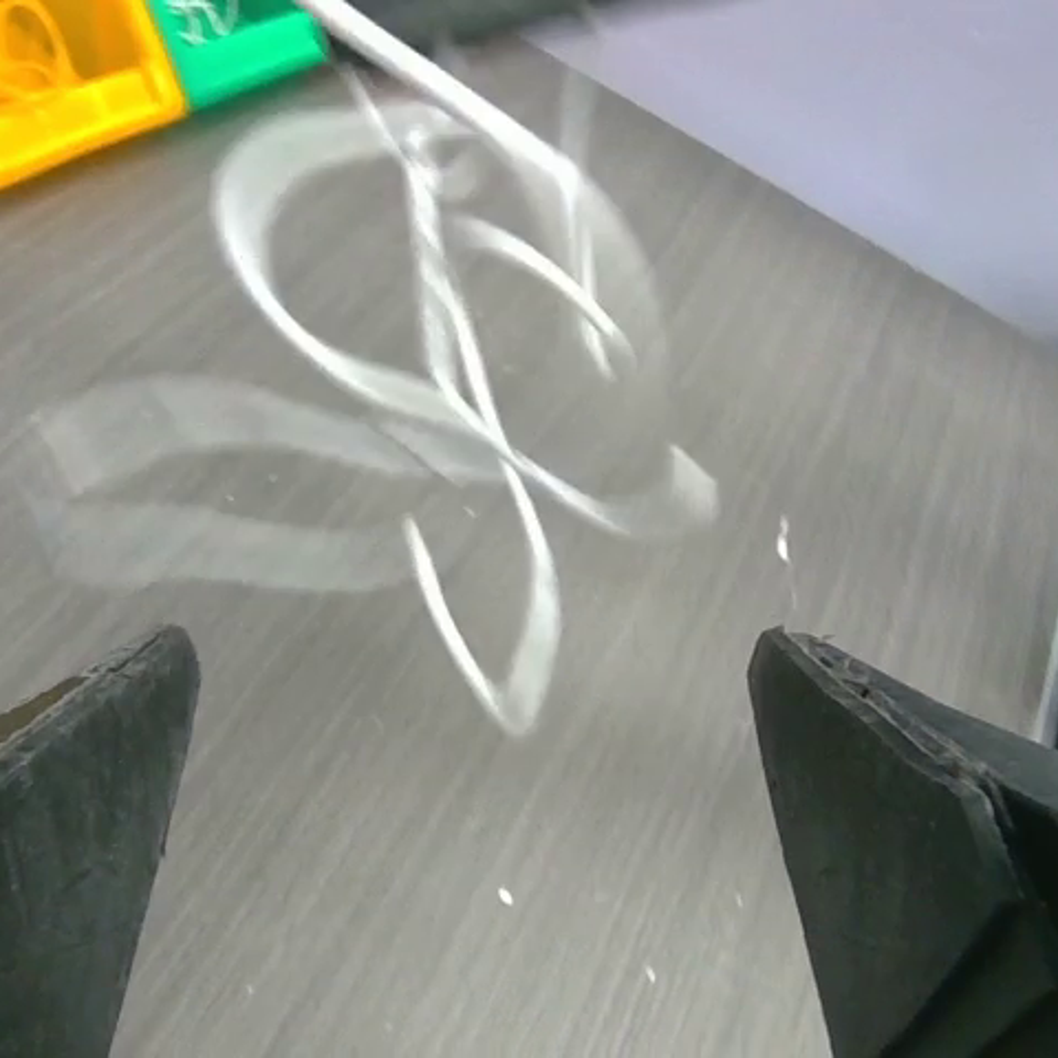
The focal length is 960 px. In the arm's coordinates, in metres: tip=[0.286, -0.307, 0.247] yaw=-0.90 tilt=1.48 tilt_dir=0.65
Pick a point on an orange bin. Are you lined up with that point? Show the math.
Orange bin: pixel (49, 100)
Where the gripper would land if lowered vertically: (345, 951)
Error right in the image ≈ -0.184 m
Error up in the image ≈ 0.365 m
Image right, in the arm's axes = (cos(yaw), sin(yaw)) = (cos(-0.90), sin(-0.90)) = (0.622, -0.783)
Image up, in the arm's axes = (-sin(yaw), cos(yaw)) = (0.783, 0.622)
Move = error right · image right + error up · image up = -0.184 · (0.622, -0.783) + 0.365 · (0.783, 0.622) = (0.171, 0.371) m
Target = tip + move = (0.286, -0.307) + (0.171, 0.371) = (0.457, 0.064) m
Distance to move = √(0.171² + 0.371²) = 0.409 m
Lined up (within 0.02 m)? 0.409 ≥ 0.02, so no
